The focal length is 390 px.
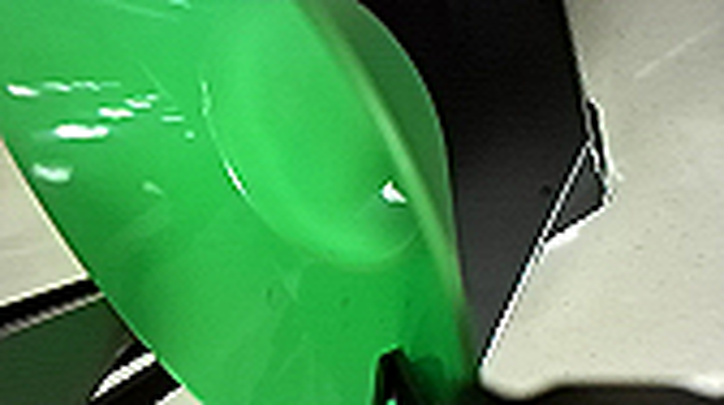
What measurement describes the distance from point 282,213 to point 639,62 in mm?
655

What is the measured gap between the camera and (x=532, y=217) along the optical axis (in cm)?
39.2

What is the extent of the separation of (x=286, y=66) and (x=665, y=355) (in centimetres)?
83.5

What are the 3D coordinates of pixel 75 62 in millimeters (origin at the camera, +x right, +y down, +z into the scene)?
(-128, -63, 175)

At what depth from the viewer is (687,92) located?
0.59 meters

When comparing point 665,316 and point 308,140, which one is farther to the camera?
point 665,316

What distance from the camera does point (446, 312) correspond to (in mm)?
107

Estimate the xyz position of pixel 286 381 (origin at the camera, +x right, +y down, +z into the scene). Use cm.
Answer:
(-3.6, 8.6, 18.7)

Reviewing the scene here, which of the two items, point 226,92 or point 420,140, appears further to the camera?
point 226,92

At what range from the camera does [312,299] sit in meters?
0.19

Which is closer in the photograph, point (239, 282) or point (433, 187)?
point (433, 187)

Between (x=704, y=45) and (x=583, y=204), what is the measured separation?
372 millimetres

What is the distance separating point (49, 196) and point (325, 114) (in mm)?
145

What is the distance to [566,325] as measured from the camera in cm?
73.6

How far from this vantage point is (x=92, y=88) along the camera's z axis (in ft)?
0.59

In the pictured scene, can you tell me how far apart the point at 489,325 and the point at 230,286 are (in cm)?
30.3

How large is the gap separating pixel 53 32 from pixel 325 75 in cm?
11.9

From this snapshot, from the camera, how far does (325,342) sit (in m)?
0.18

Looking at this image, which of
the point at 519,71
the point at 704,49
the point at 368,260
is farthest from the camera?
the point at 704,49

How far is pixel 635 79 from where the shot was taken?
1.983 feet

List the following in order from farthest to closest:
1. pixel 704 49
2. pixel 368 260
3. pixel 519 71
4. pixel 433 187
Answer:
pixel 704 49
pixel 519 71
pixel 368 260
pixel 433 187

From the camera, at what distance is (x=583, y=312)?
0.72 m

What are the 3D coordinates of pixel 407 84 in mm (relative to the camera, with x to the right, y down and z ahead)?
(14, -35, 116)
